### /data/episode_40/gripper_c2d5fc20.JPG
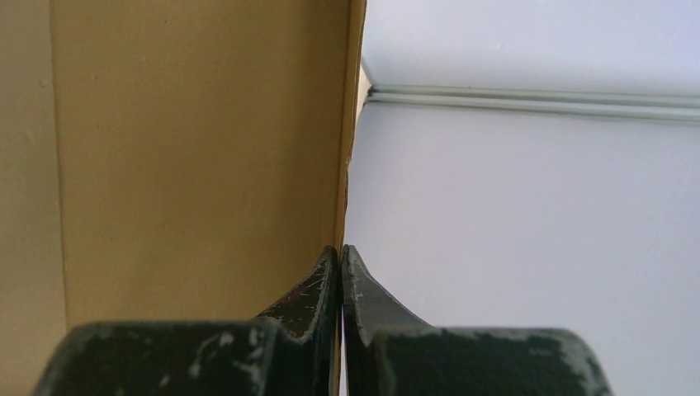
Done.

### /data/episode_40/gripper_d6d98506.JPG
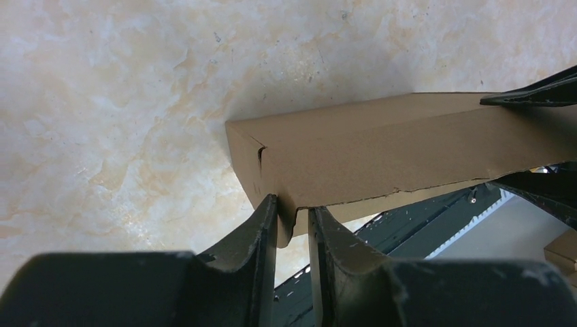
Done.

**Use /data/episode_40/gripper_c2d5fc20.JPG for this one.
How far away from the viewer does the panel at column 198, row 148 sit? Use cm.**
Around 18.4 cm.

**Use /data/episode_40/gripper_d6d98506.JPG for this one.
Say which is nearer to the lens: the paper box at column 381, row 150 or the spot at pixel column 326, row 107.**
The paper box at column 381, row 150 is closer to the camera.

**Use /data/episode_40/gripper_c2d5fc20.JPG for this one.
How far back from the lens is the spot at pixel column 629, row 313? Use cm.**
It's 45.6 cm away.

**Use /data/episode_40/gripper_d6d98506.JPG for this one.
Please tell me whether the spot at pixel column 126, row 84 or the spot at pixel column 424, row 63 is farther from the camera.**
The spot at pixel column 424, row 63, I'd say.

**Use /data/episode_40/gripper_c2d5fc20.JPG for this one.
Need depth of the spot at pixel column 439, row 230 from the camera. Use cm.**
Maybe 58.1 cm.

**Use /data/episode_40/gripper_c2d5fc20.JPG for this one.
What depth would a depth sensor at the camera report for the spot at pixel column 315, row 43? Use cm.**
I'd say 17.8 cm.

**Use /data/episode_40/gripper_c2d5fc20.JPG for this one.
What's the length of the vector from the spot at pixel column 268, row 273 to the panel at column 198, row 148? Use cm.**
My estimate is 7.5 cm.

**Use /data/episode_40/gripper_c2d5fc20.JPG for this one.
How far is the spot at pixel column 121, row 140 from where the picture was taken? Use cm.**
It's 18.3 cm away.

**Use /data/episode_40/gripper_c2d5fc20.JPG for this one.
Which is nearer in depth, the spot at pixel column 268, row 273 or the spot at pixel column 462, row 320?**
The spot at pixel column 268, row 273 is in front.

